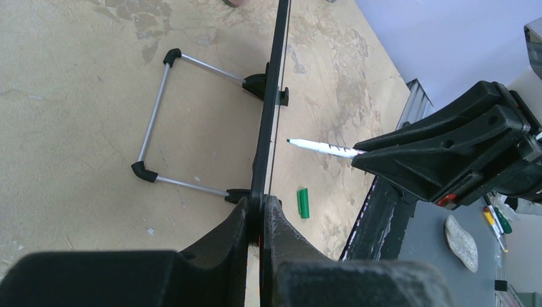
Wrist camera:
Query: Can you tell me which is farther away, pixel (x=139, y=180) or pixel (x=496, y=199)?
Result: Pixel (x=496, y=199)
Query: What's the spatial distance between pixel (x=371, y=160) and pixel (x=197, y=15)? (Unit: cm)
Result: 29 centimeters
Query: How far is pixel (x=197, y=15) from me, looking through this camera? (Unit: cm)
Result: 36 centimeters
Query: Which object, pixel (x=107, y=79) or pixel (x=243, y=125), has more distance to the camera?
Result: Pixel (x=243, y=125)
